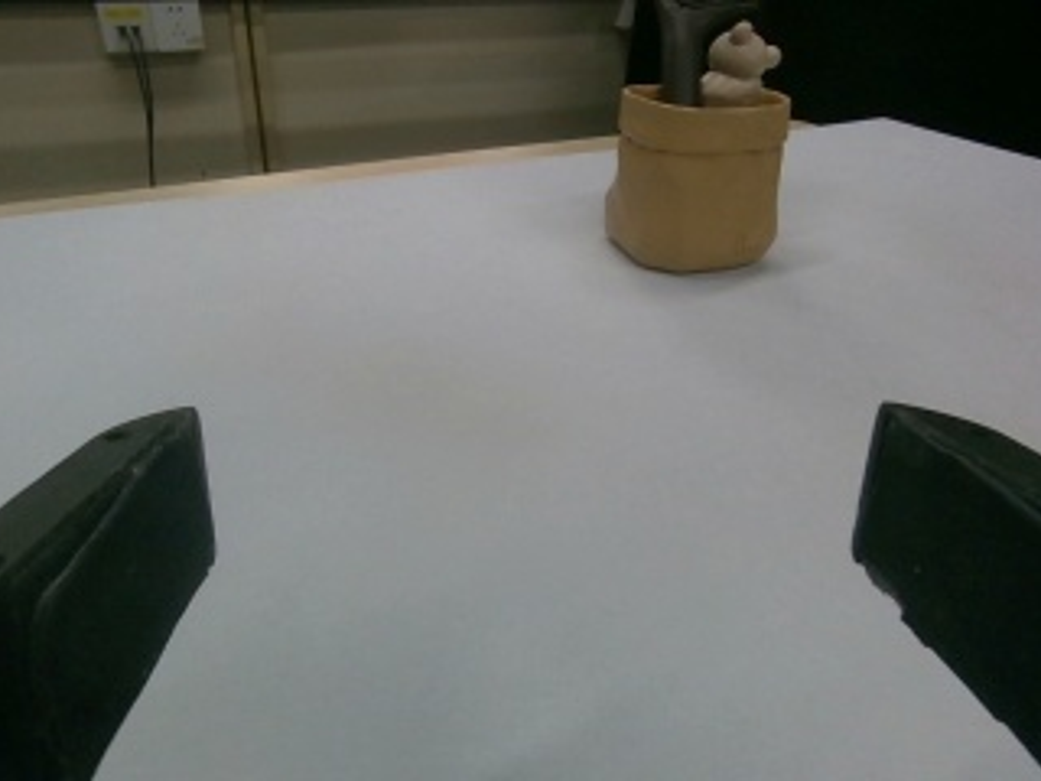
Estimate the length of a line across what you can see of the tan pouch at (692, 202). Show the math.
Real span ~ 7.5 cm
Opposite edges: (684, 272), (704, 108)
Span in the image = sqrt((704 - 684)**2 + (272 - 108)**2) = 165 px
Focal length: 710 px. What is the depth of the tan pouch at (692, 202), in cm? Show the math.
Distance from the camera = focal length * real span / span in the image = 710 * 7.5 / 165 = 32.3 cm
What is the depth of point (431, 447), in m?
0.231
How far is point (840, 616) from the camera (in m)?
0.181
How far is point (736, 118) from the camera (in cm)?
30.4
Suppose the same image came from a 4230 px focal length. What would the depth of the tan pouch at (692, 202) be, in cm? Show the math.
Distance from the camera = focal length * real span / span in the image = 4230 * 7.5 / 165 = 192.3 cm
